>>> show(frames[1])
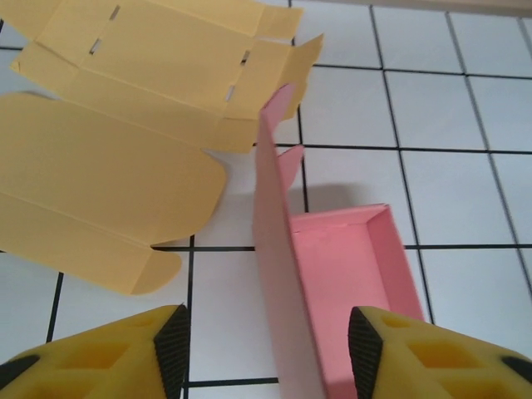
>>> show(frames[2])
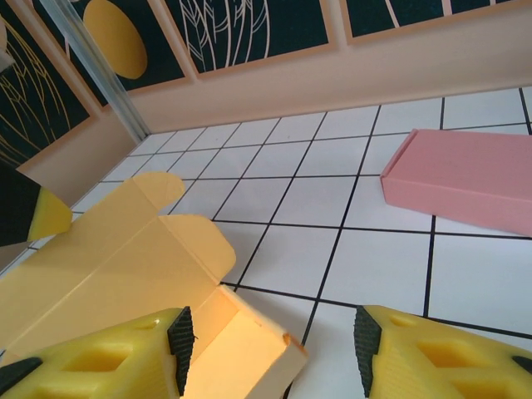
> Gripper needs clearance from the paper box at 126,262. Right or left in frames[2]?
right
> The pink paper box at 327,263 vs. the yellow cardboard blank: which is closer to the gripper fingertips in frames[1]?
the pink paper box
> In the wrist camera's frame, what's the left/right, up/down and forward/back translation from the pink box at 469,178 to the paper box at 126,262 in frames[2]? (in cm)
32 cm to the left, 7 cm down and 7 cm back
